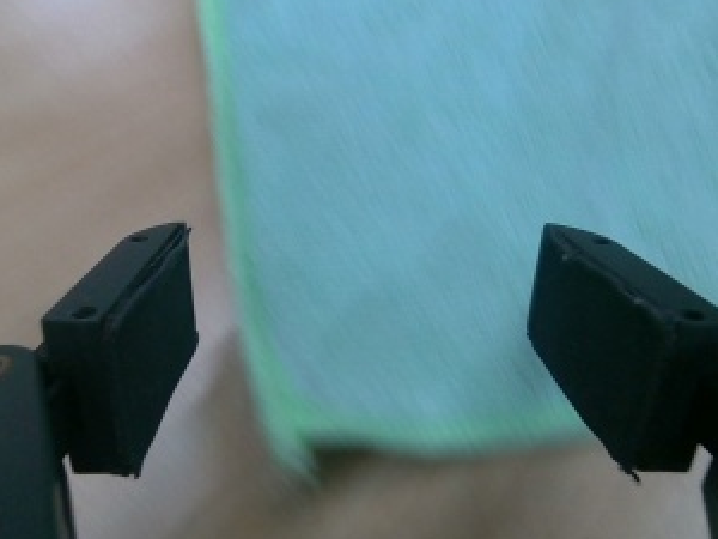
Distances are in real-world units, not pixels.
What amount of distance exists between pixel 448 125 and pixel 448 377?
0.242 feet

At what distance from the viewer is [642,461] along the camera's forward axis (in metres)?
0.077

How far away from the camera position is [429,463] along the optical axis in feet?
0.389

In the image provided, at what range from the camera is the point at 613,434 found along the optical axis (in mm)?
81

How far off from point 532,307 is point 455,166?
0.195ft

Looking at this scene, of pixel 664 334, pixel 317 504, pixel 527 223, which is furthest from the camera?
pixel 527 223

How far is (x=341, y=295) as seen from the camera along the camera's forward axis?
13.2 centimetres

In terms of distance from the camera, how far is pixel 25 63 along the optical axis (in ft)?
0.500

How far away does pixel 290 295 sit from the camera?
0.131 m

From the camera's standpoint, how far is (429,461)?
4.68 inches

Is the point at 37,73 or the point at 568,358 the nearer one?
the point at 568,358

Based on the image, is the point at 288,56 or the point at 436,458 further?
the point at 288,56

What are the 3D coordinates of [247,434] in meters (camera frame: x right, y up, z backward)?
(-0.026, -0.038, -0.118)

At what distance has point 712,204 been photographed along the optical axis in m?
0.149

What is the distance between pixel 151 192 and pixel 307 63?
0.205ft

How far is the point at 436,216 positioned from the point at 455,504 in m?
0.071

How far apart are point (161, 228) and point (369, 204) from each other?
0.063 meters

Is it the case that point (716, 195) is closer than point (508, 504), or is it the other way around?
point (508, 504)

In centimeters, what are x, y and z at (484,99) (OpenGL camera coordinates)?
(3.8, 5.1, -15.8)

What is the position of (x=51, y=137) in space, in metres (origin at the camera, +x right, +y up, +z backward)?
(-0.089, 0.038, -0.143)

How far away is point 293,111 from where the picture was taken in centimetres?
15.2

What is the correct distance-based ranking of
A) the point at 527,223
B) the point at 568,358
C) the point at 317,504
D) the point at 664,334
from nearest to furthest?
the point at 664,334 → the point at 568,358 → the point at 317,504 → the point at 527,223

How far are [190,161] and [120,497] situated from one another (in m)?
0.087
